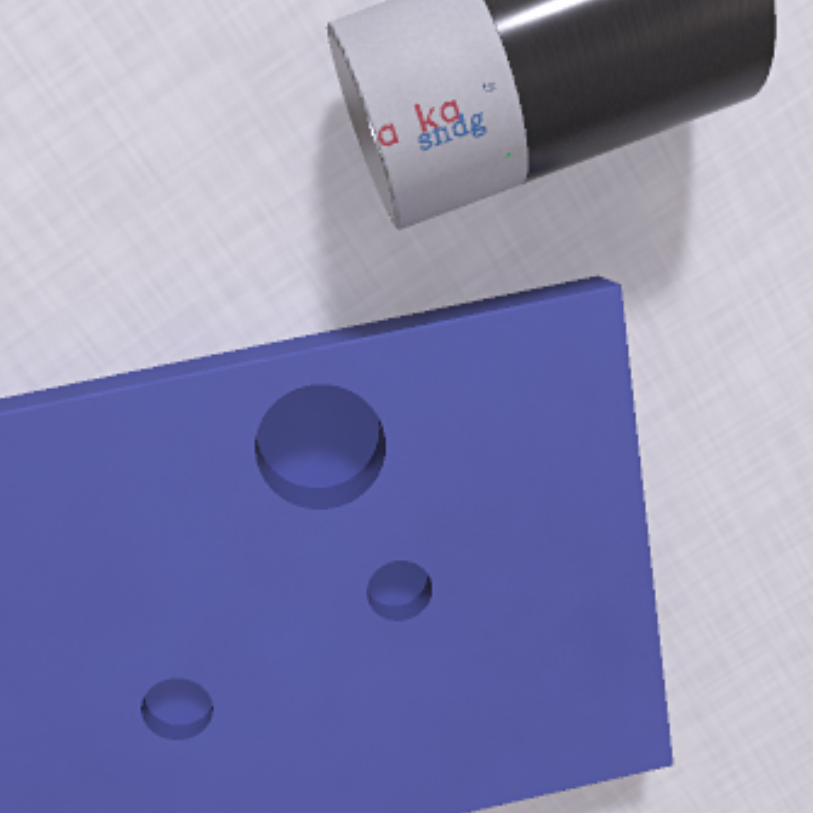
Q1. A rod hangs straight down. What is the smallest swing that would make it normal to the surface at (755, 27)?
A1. 20 degrees.

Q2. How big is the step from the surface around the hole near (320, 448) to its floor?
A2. 0.5 inches.

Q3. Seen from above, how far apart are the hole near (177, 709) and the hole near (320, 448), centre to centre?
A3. 2.3 inches.

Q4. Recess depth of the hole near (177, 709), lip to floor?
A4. 0.2 inches.

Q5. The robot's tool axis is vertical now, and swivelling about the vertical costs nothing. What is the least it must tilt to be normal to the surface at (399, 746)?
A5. 0 degrees.

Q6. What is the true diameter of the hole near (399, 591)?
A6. 0.5 inches.

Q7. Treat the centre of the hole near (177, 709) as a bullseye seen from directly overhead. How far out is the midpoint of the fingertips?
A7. 1.1 inches.

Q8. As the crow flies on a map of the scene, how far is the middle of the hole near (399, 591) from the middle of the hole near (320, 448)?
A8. 1.2 inches.

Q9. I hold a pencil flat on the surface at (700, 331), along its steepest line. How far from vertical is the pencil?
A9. 90 degrees.

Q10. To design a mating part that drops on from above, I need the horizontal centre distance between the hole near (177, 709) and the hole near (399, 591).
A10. 1.9 inches.

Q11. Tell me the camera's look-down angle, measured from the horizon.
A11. 74 degrees.

